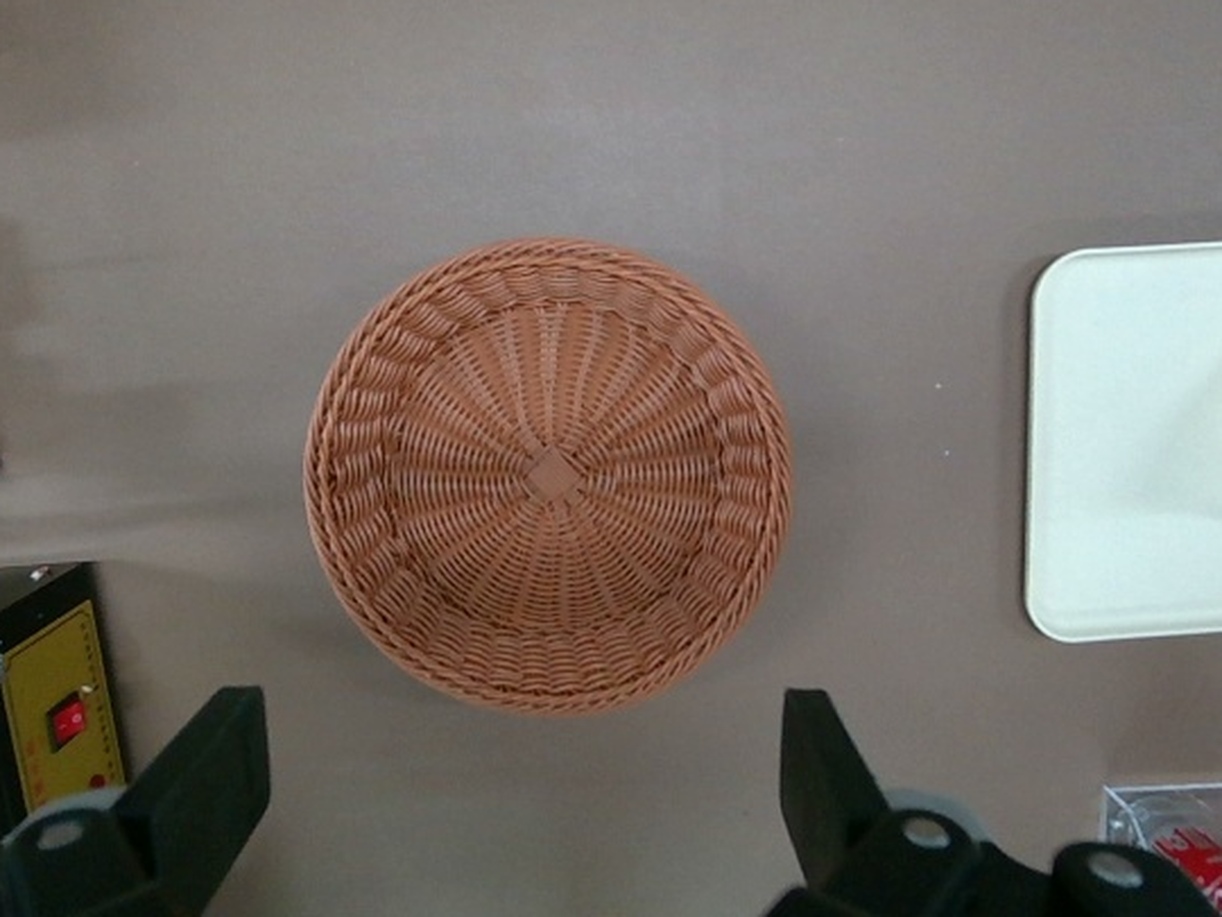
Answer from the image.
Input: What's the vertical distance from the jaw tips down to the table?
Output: I'd estimate 415 mm.
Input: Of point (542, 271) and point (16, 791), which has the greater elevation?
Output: Point (16, 791) is higher.
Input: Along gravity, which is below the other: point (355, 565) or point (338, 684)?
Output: It's point (338, 684).
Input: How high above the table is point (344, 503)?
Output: It's 40 mm up.
